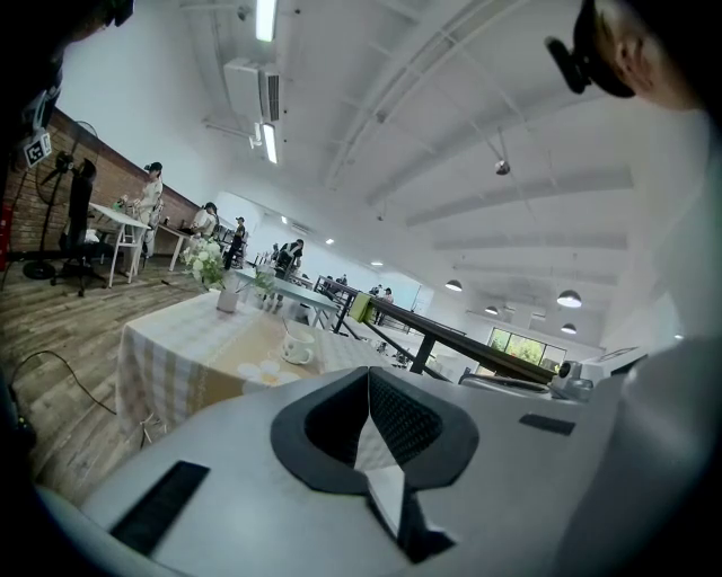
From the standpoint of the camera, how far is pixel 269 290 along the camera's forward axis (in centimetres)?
71.3

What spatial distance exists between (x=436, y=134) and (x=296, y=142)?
2.702 metres

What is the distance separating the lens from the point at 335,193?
13.904ft

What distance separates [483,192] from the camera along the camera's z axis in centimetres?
264.4

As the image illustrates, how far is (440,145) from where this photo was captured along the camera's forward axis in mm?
2137

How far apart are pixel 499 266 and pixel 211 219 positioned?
7616 mm

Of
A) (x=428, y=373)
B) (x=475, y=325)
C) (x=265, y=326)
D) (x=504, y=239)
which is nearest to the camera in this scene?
(x=265, y=326)

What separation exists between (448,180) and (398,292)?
11.252 feet

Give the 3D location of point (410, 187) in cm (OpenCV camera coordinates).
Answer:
(104.5, -218.6, 335.7)

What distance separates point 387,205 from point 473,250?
273.0cm

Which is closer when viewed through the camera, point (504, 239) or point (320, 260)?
point (504, 239)

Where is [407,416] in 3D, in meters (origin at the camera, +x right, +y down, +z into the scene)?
(0.021, 0.060, 0.066)

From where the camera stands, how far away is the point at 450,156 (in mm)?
2135

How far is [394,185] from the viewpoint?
11.102 ft

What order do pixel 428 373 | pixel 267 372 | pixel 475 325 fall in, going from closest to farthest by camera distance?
pixel 267 372
pixel 428 373
pixel 475 325

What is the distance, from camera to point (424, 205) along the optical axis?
374.7cm

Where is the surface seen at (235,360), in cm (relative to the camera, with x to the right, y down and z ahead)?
(-34.1, 19.7, 37.3)

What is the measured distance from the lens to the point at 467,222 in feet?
11.693

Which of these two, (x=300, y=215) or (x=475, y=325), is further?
(x=475, y=325)

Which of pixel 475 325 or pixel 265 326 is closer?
pixel 265 326

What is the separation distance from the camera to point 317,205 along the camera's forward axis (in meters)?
4.178

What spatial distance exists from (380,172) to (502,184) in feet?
7.898

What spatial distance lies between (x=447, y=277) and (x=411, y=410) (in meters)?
6.051
